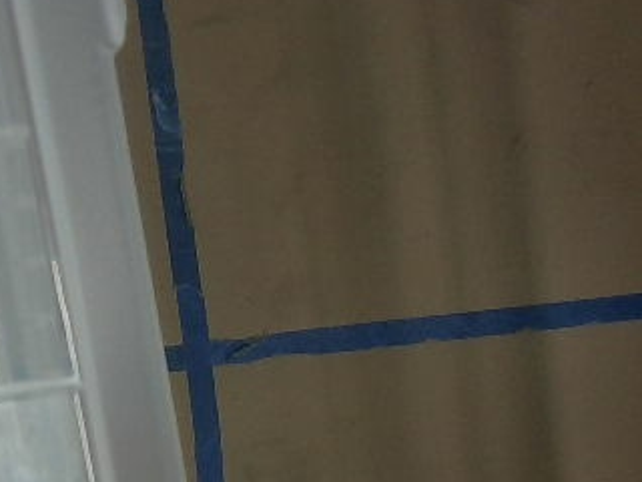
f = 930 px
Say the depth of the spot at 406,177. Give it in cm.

Around 34.6 cm.

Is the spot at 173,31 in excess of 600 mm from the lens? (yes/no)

No

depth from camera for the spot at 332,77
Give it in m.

0.340 m from the camera.

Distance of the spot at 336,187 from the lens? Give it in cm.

The camera is 34.5 cm from the spot at 336,187.

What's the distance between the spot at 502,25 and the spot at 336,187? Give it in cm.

8.2 cm

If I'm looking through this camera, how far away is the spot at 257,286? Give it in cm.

34.6 cm.

